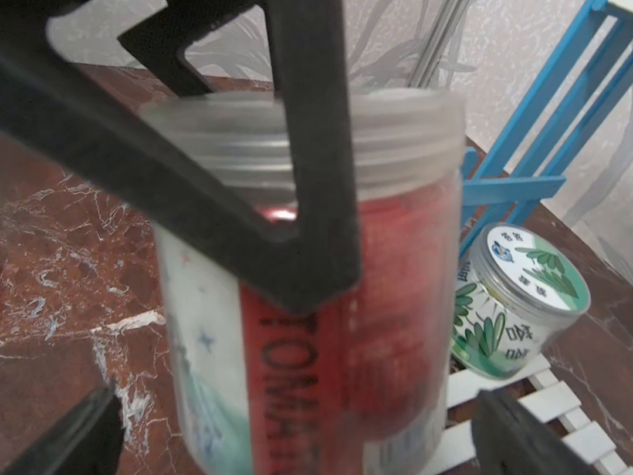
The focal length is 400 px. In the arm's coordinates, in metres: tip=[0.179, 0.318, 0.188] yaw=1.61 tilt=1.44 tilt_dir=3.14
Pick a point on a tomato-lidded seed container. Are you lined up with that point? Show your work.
Tomato-lidded seed container: at (311, 400)
Going straight down, the gripper lands at: (299, 405)
Gap right in the image ≈ -0.001 m
Gap up in the image ≈ -0.006 m
Image right, in the arm's axes = (cos(yaw), sin(yaw)) = (cos(1.61), sin(1.61)) = (-0.039, 0.999)
Image up, in the arm's axes = (-sin(yaw), cos(yaw)) = (-0.999, -0.039)
Move = gap right × image right + gap up × image up = -0.001 × (-0.039, 0.999) + (-0.006) × (-0.999, -0.039) = (0.006, -0.001) m
Goal = tip + move = (0.179, 0.318) + (0.006, -0.001) = (0.185, 0.317) m
Length of the move = √(0.006² + (-0.001)²) = 0.006 m
Lined up (within 0.02 m)? 0.006 < 0.02, so yes
